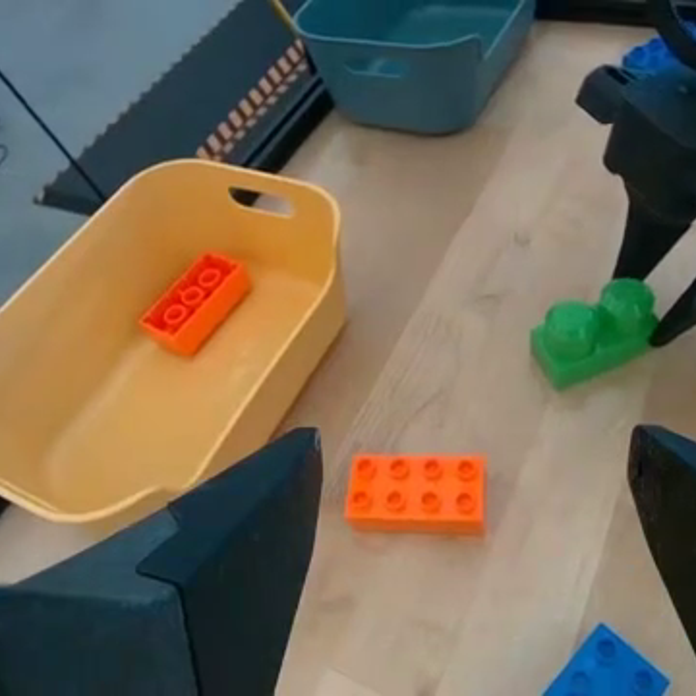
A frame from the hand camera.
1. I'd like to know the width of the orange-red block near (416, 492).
~0.035 m
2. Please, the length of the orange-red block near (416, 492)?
~0.064 m
